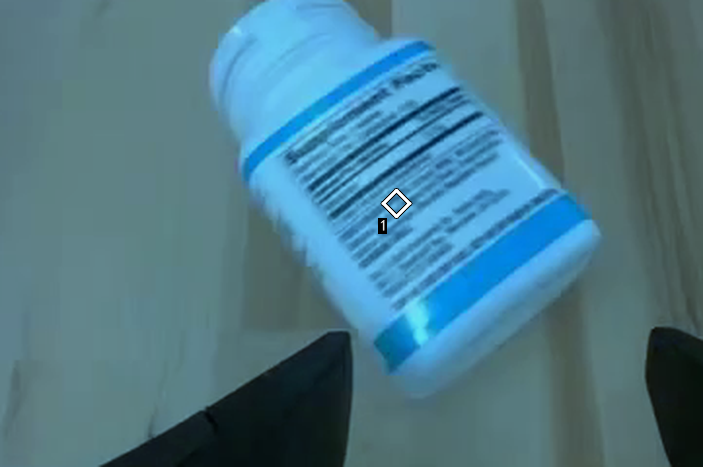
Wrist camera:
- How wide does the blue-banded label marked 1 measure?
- 1.8 inches
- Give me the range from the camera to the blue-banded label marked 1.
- 4.4 inches
